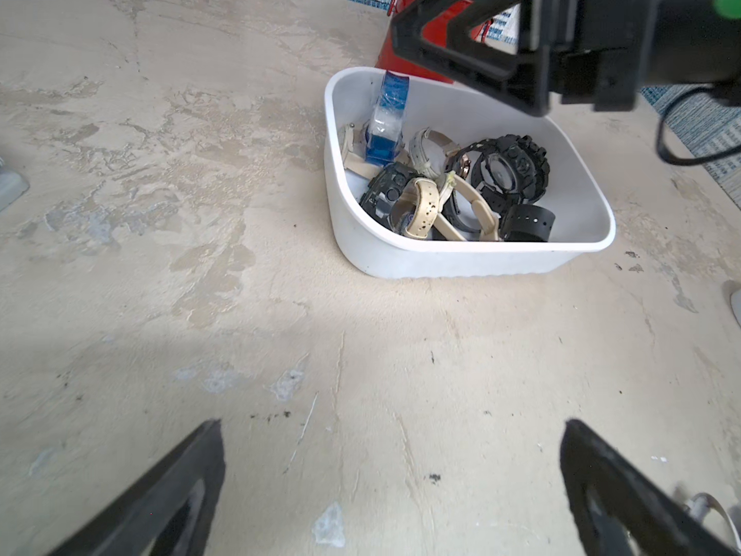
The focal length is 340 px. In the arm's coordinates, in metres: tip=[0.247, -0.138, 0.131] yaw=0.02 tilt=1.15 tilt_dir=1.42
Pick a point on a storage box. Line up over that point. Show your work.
Storage box: at (460, 112)
Where the gripper would land: (319, 473)
Error right in the picture: about 0.088 m
Error up in the picture: about 0.266 m
Picture right, in the arm's axes = (cos(yaw), sin(yaw)) = (cos(0.02), sin(0.02)) = (1.000, 0.020)
Picture up, in the arm's axes = (-sin(yaw), cos(yaw)) = (-0.020, 1.000)
Move = error right * picture right + error up * picture up = 0.088 * (1.000, 0.020) + 0.266 * (-0.020, 1.000) = (0.083, 0.268) m
Goal = tip + move = (0.247, -0.138) + (0.083, 0.268) = (0.330, 0.130) m
Distance to move = sqrt(0.083^2 + 0.268^2) = 0.281 m
Lined up to begin with (within 0.02 m)? 0.281 >= 0.02, so no
